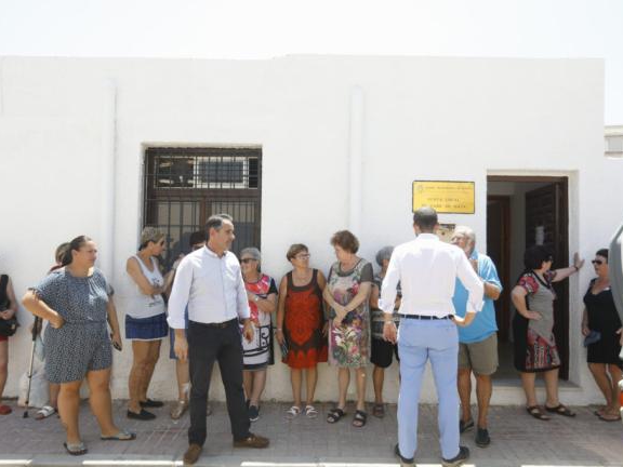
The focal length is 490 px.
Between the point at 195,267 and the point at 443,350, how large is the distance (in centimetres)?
202

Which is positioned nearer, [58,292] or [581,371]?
[58,292]

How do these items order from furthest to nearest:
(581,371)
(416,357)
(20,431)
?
(581,371), (20,431), (416,357)

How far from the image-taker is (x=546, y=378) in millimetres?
5023

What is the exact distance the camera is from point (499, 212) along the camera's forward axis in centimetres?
877

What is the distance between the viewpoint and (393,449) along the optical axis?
414 cm

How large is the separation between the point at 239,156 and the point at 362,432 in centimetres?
325

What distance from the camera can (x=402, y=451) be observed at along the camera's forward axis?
11.8ft

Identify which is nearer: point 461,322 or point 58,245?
point 461,322

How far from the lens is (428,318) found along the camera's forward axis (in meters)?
3.60

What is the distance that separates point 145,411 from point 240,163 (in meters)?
2.83

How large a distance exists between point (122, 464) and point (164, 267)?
2335 mm

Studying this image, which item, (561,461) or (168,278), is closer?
(561,461)

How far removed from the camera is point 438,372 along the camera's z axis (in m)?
3.60

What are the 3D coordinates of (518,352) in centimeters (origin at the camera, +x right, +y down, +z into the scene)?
(209, 121, 498)

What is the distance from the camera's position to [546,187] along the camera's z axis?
20.4ft

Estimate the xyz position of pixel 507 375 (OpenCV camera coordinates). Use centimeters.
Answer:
(239, 173, 601)

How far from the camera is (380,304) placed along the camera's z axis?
3694 mm

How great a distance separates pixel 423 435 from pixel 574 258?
8.51ft

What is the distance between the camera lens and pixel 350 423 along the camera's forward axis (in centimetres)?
474

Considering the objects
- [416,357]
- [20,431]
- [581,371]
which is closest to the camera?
[416,357]

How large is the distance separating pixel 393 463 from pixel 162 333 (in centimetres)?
252

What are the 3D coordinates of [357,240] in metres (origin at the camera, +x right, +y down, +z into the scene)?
(0.45, 0.07, 4.87)
